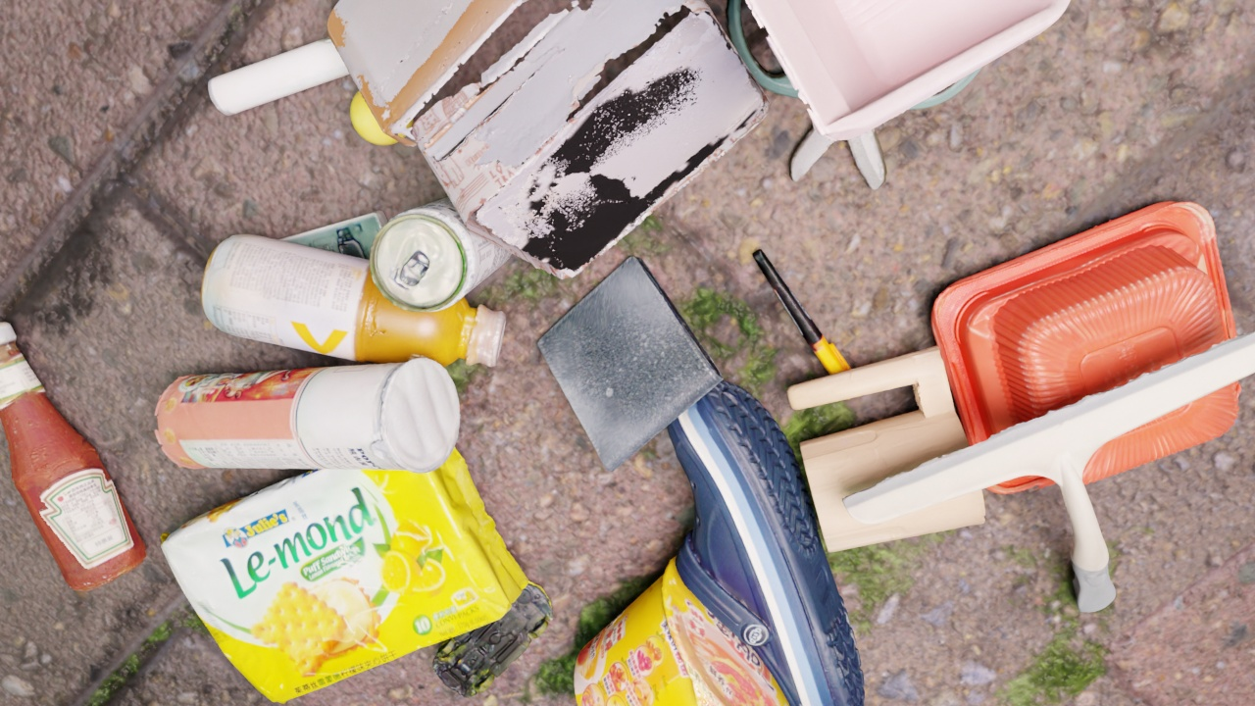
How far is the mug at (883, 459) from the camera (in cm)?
60.8
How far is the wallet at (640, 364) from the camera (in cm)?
60.0
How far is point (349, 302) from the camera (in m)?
0.561
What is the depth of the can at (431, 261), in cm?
55.7
